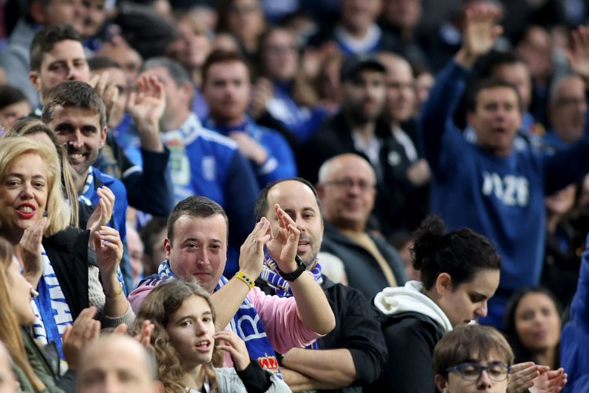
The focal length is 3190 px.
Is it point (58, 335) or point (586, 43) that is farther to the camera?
point (586, 43)

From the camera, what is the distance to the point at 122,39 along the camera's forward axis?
20085mm

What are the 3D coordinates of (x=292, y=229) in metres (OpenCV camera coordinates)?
(-0.01, 0.13, 12.86)

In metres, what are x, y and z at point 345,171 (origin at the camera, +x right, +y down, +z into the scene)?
(0.27, -0.13, 16.58)

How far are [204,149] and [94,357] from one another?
9588mm

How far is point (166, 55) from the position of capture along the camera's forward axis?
20.9 metres

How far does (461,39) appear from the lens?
82.7 feet

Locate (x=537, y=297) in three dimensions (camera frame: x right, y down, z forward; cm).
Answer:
(131, 55, 1729)

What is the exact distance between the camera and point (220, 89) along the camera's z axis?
64.9 feet

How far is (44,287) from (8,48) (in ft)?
23.5

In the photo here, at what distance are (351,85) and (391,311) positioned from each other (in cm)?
612

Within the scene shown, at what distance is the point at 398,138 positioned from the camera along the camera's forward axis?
20456 mm

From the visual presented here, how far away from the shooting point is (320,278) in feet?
45.9

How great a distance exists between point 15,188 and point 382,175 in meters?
7.89

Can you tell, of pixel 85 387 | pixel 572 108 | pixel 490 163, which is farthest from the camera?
pixel 572 108

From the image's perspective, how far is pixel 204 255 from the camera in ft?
42.6

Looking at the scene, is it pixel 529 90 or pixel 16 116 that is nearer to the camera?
pixel 16 116

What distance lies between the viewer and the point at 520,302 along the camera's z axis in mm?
17365

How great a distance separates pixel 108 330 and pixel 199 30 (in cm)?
985

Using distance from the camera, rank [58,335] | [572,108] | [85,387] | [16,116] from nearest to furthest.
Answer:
[85,387], [58,335], [16,116], [572,108]

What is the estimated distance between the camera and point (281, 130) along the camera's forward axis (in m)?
21.0

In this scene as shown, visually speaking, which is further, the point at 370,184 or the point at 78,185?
the point at 370,184

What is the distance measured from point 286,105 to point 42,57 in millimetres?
6643
